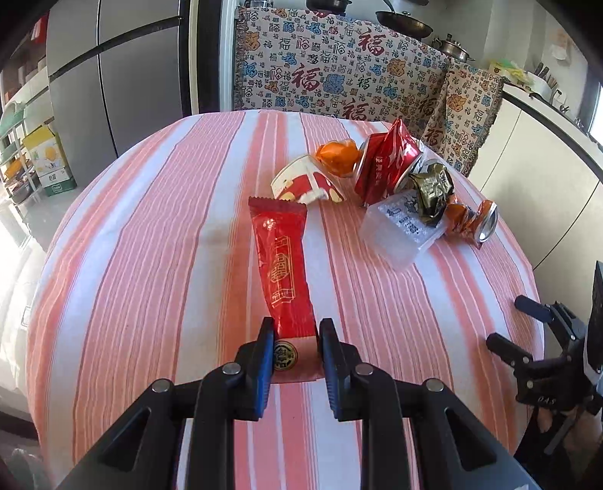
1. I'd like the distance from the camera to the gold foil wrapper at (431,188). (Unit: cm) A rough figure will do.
Around 18cm.
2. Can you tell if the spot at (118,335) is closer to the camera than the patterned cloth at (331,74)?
Yes.
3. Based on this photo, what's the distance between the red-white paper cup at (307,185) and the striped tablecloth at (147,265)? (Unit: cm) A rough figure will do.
Around 16cm.
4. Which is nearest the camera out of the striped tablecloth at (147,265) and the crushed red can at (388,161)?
The striped tablecloth.
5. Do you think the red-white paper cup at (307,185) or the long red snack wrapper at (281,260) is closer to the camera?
The long red snack wrapper.
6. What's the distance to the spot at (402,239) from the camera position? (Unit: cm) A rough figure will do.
Around 18cm.
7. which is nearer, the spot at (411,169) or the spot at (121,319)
The spot at (121,319).
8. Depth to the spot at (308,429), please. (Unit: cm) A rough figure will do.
Around 11cm.
